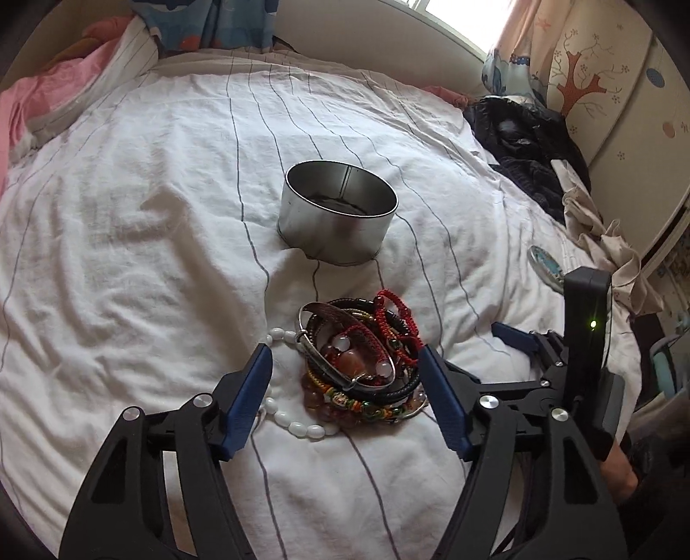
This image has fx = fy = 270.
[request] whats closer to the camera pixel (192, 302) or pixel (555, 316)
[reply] Should be pixel (192, 302).
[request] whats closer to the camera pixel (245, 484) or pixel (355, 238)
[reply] Should be pixel (245, 484).
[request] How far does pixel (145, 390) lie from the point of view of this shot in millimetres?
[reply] 99mm from the camera.
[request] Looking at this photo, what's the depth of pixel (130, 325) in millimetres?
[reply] 115mm or so.
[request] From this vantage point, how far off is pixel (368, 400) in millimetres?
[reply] Depth: 133mm.
